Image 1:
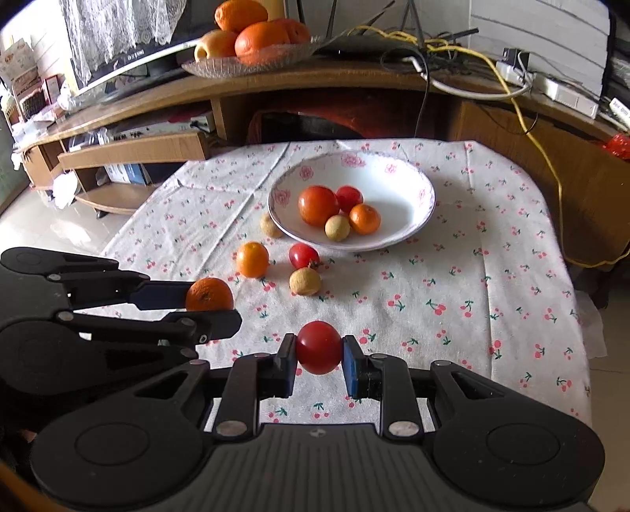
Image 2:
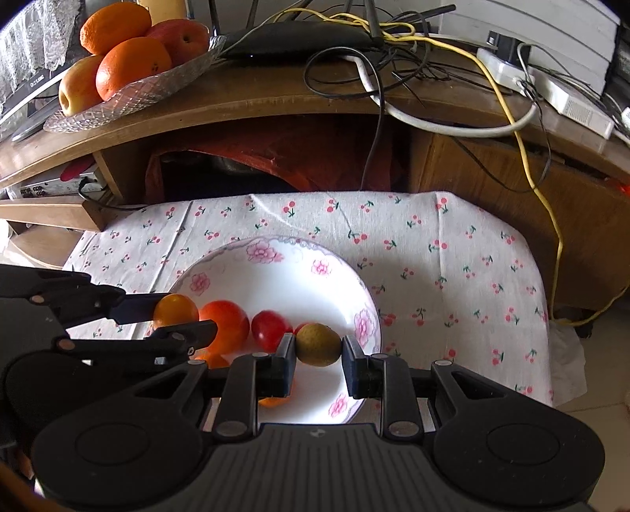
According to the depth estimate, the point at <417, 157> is 13.3 inches from the camera.
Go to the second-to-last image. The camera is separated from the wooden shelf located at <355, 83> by 14.3 inches.
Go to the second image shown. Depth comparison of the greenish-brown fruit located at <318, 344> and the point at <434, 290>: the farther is the point at <434, 290>.
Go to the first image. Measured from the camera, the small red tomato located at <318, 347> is 5.3 inches away.
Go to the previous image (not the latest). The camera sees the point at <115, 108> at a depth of 18.2 inches.
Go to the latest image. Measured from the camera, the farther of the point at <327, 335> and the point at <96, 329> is the point at <96, 329>.
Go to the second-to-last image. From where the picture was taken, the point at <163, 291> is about 6.6 inches away.
